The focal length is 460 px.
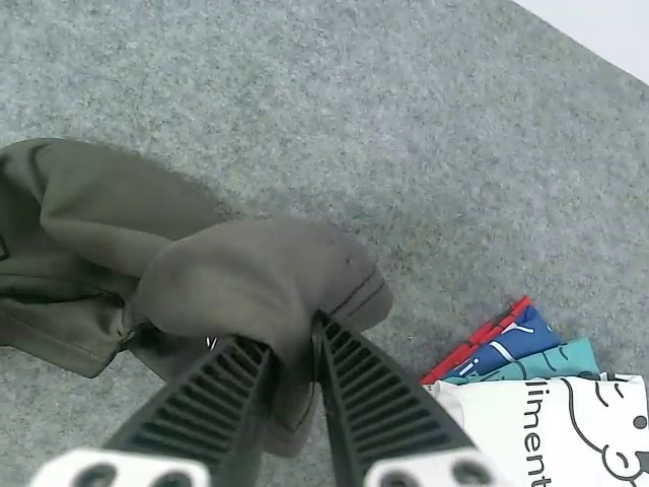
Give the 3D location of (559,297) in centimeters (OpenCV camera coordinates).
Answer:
(18.9, 4.5, 38.6)

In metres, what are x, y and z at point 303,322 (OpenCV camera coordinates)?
(-0.009, 0.022, 0.126)

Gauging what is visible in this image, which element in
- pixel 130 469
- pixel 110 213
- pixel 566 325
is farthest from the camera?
pixel 566 325

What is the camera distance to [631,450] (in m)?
0.308

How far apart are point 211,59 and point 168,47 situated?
29 mm

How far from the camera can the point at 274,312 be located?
12.3 centimetres

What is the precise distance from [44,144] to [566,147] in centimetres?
39.7

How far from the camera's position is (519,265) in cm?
37.9

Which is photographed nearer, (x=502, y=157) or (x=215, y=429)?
(x=215, y=429)

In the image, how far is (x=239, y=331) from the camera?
119 millimetres

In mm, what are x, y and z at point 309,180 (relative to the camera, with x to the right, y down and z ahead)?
(-18, -48, 339)

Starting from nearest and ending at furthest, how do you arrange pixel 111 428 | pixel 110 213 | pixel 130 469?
pixel 130 469, pixel 110 213, pixel 111 428

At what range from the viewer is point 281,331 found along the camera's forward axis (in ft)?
0.394

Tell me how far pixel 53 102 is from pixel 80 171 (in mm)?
84

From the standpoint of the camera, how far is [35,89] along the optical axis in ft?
0.970

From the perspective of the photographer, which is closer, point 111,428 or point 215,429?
point 215,429

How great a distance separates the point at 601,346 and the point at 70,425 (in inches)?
15.95

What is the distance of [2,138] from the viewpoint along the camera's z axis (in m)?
0.287

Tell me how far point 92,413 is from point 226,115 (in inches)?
8.42

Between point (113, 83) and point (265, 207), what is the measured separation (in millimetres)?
130

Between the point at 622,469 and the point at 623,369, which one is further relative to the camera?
the point at 623,369

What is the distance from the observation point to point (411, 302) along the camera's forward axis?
0.348 m

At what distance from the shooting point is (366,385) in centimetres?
10.1
